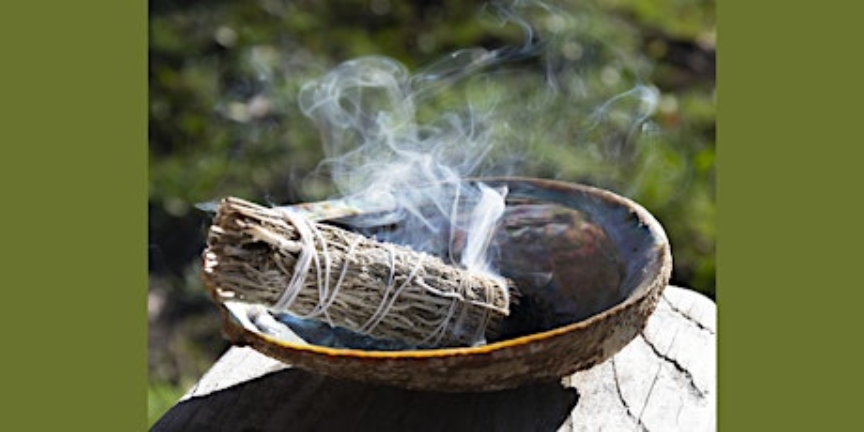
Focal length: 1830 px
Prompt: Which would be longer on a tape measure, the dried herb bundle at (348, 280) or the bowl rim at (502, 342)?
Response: the bowl rim

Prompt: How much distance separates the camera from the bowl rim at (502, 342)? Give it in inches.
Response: 23 inches

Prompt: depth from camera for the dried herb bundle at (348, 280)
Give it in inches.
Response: 24 inches

